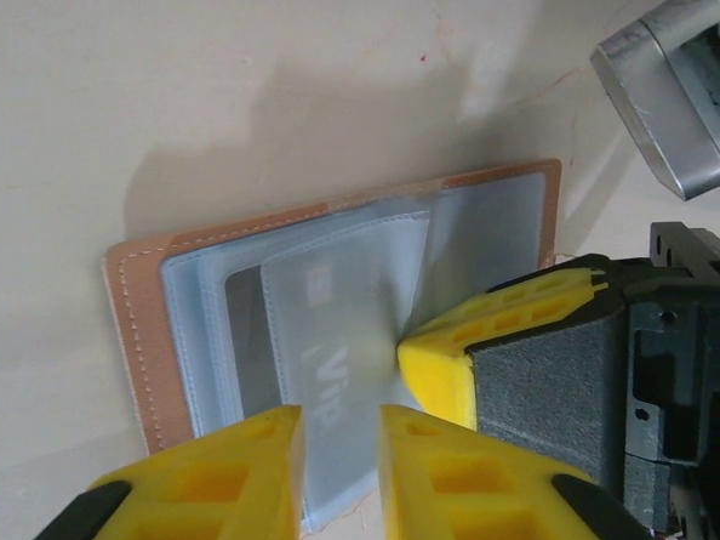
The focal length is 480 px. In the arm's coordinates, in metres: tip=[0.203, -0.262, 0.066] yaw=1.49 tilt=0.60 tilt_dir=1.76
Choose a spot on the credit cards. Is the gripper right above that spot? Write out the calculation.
Credit cards: at (330, 347)
Spot straight below the gripper: (256, 348)
Error right in the image ≈ 0.023 m
Error up in the image ≈ -0.007 m
Image right, in the arm's axes = (cos(yaw), sin(yaw)) = (cos(1.49), sin(1.49)) = (0.081, 0.997)
Image up, in the arm's axes = (-sin(yaw), cos(yaw)) = (-0.997, 0.081)
Move = error right × image right + error up × image up = 0.023 × (0.081, 0.997) + (-0.007) × (-0.997, 0.081) = (0.009, 0.022) m
New position = tip + move = (0.203, -0.262) + (0.009, 0.022) = (0.212, -0.240) m
Distance to move = √(0.009² + 0.022²) = 0.024 m
Lined up (within 0.02 m)? 0.024 ≥ 0.02, so no
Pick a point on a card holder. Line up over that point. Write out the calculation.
Card holder: at (138, 337)
Spot straight below the gripper: (256, 348)
Error right in the image ≈ -0.027 m
Error up in the image ≈ 0.009 m
Image right, in the arm's axes = (cos(yaw), sin(yaw)) = (cos(1.49), sin(1.49)) = (0.081, 0.997)
Image up, in the arm's axes = (-sin(yaw), cos(yaw)) = (-0.997, 0.081)
Move = error right × image right + error up × image up = -0.027 × (0.081, 0.997) + 0.009 × (-0.997, 0.081) = (-0.011, -0.026) m
New position = tip + move = (0.203, -0.262) + (-0.011, -0.026) = (0.192, -0.288) m
Distance to move = √((-0.011)² + (-0.026)²) = 0.028 m
Lined up before the move (within 0.02 m)? 0.028 ≥ 0.02, so no
